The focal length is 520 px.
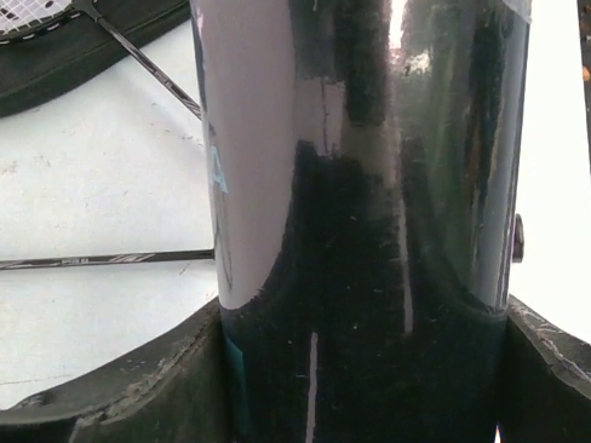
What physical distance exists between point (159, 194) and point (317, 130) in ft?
1.109

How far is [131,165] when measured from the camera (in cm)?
41.7

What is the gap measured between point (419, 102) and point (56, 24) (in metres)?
0.450

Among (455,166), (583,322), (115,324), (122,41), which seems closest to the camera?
(455,166)

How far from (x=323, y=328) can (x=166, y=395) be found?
2.8 centimetres

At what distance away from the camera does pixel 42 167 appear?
43.5cm

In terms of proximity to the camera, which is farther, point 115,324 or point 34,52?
point 34,52

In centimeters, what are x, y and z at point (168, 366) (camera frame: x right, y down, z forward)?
(-2.2, 2.5, 9.4)

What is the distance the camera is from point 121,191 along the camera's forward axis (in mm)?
411

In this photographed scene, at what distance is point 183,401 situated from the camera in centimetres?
9.5

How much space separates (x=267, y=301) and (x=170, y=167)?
32.9 centimetres

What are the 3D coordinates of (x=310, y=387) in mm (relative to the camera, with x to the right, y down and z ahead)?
(3, 31, 96)

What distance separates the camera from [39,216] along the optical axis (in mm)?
419

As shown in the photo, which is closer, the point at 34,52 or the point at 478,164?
the point at 478,164

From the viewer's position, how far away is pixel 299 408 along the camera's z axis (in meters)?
0.099

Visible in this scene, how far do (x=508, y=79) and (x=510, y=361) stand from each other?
0.060 metres

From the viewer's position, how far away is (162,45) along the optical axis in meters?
0.453

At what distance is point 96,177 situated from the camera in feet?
1.379

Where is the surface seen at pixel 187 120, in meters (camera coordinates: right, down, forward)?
(-0.081, -0.078, 0.421)

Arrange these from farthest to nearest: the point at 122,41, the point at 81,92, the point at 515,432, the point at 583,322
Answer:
the point at 81,92, the point at 122,41, the point at 583,322, the point at 515,432

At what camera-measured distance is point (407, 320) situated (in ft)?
0.289

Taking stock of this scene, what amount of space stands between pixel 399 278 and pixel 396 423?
0.097 ft

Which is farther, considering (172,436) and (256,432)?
(256,432)
